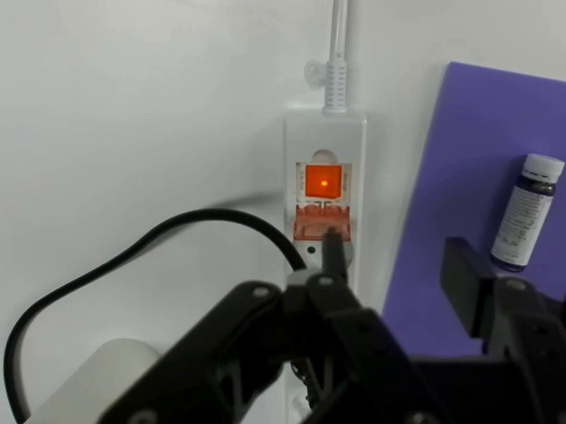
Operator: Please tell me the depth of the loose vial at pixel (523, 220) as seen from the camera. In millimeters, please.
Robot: Around 273 millimeters.
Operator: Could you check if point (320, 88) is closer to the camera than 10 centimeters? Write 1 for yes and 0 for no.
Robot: 0
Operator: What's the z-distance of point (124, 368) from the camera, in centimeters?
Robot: Roughly 32.7 centimeters from the viewpoint.
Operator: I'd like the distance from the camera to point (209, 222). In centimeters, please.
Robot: I'd estimate 31.9 centimeters.
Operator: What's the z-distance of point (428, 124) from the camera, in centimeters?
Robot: Estimated at 28.1 centimeters.
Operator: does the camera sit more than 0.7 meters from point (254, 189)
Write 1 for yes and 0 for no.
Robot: 0
